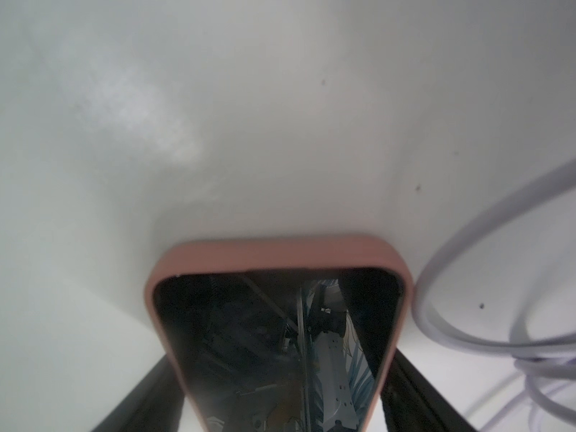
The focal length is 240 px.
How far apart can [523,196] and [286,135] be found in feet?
0.205

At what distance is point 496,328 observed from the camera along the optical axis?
0.091 metres

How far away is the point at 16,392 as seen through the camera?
9.5cm

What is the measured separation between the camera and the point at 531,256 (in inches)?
2.92

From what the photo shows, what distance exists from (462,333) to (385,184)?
0.233ft

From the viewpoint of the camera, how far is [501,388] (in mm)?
115

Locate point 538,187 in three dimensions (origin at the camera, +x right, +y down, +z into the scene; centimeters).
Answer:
(6.2, -0.7, 6.2)

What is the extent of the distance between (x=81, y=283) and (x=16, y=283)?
18 mm

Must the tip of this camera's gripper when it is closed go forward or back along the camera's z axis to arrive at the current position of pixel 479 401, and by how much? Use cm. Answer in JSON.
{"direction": "forward", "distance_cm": 2.5}

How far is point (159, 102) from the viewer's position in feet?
0.156

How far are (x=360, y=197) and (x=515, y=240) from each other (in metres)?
0.049

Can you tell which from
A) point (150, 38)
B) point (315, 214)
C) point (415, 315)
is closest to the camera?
point (150, 38)

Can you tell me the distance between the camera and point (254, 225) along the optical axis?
63mm

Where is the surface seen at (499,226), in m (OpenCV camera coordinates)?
(0.058, 0.003, 0.068)

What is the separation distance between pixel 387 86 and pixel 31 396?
16.6cm

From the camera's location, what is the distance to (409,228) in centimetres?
6.6

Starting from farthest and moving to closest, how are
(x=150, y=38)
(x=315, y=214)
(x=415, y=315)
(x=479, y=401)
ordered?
1. (x=479, y=401)
2. (x=415, y=315)
3. (x=315, y=214)
4. (x=150, y=38)

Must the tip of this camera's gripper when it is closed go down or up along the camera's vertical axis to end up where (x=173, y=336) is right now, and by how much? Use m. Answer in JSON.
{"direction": "up", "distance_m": 0.018}

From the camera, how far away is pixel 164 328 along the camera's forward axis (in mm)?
67

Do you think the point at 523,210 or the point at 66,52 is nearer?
the point at 66,52

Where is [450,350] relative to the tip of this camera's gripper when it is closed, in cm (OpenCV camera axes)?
(6.6, -0.1, 0.1)

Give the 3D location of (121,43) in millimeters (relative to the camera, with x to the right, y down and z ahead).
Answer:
(-30, -29, 42)

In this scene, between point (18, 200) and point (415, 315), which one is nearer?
point (18, 200)

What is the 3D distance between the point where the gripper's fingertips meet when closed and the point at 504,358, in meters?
0.091

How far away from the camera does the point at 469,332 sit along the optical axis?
0.092 meters

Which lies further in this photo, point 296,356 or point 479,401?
point 479,401

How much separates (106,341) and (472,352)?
0.137 metres
